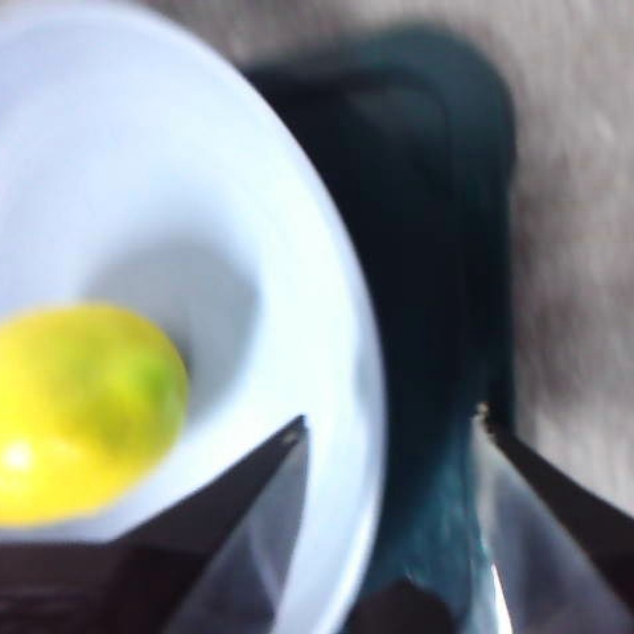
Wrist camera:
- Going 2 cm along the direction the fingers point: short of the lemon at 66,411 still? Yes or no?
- No
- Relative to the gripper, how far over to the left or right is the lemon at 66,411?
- Left by 7.2 cm
